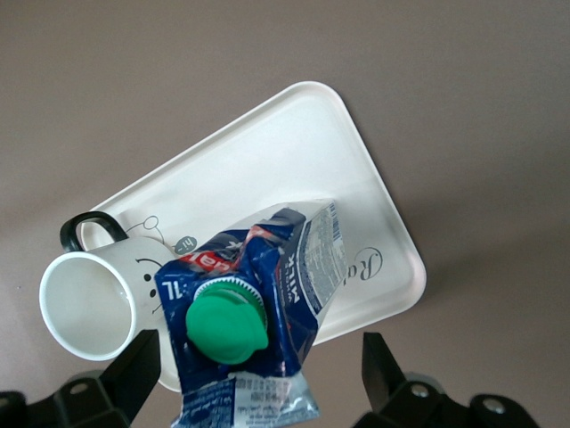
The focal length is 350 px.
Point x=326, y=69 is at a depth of 0.30 m.
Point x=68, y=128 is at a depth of 0.37 m.
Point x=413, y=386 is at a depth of 0.11 m.
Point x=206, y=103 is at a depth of 0.33 m.
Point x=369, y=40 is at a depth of 0.29 m.
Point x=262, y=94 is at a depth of 0.31 m.
